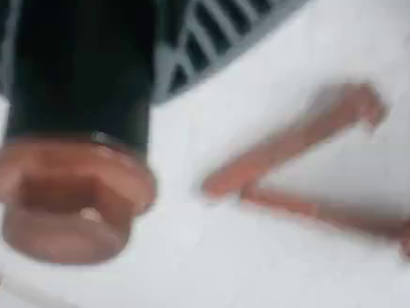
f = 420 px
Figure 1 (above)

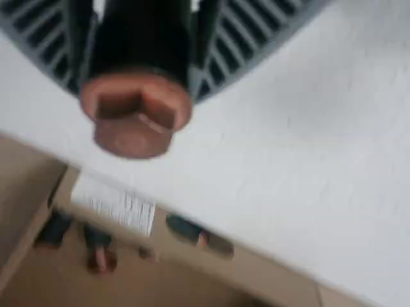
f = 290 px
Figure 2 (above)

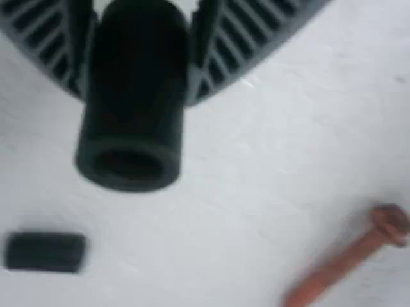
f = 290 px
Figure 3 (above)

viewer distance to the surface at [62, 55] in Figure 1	3.8 inches
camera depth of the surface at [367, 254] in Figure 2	10.3 inches
